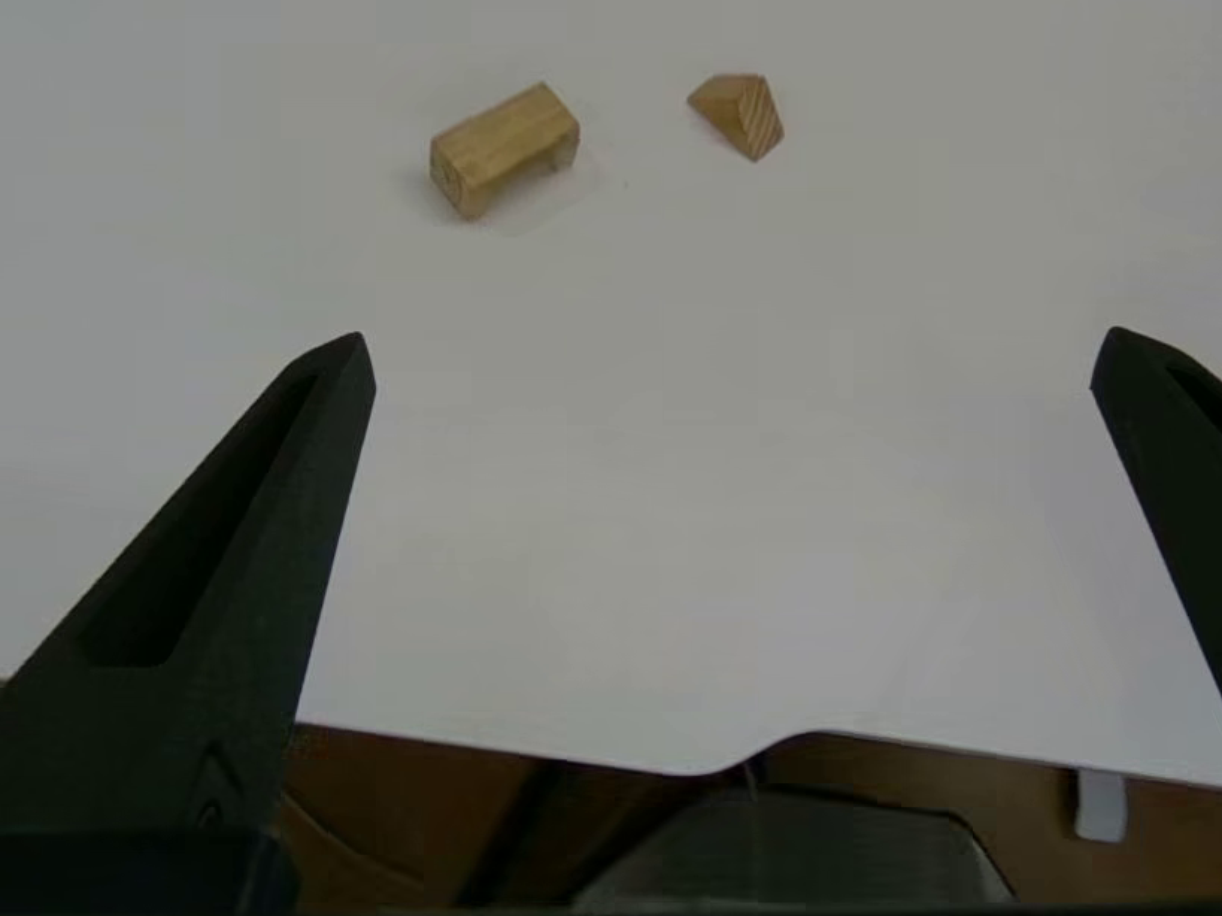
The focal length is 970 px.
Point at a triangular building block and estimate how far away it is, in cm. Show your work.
Location: (739, 112)
Opposite edges: (712, 77), (779, 141)
Span in the image = √((779 − 712)² + (141 − 77)²) = 93 px
Real span ≈ 4.5 cm
Depth = focal length × real span / span in the image = 970 × 4.5 / 93 = 46.9 cm
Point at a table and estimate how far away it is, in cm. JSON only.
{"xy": [664, 478], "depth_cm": 40.8}
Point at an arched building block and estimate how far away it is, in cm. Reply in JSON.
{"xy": [503, 146], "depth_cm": 40.8}
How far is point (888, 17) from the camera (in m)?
0.528
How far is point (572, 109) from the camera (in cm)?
45.9
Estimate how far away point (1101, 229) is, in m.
0.513
